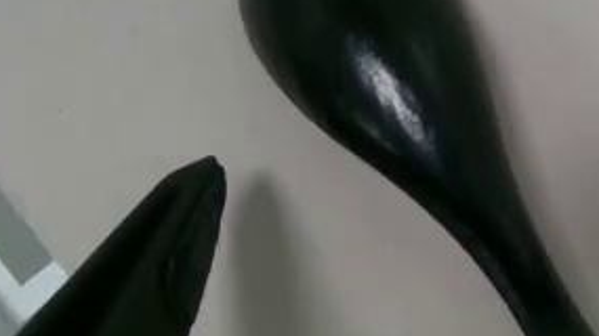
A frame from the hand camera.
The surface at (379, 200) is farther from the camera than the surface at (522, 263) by 27 millimetres.
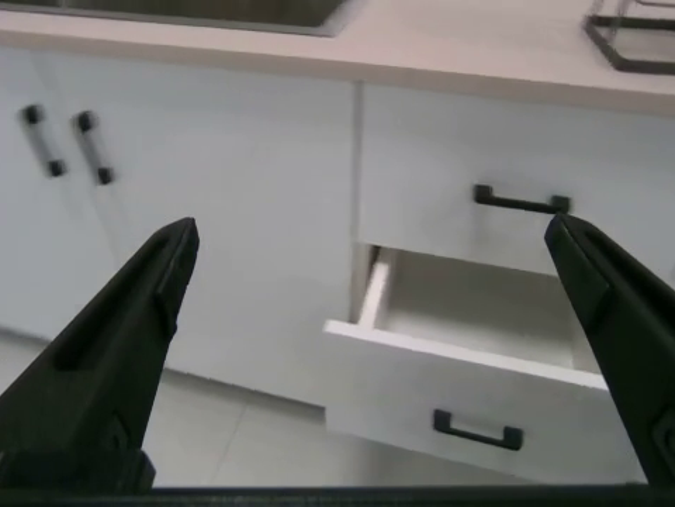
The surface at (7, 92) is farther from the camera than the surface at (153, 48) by 99 millimetres.
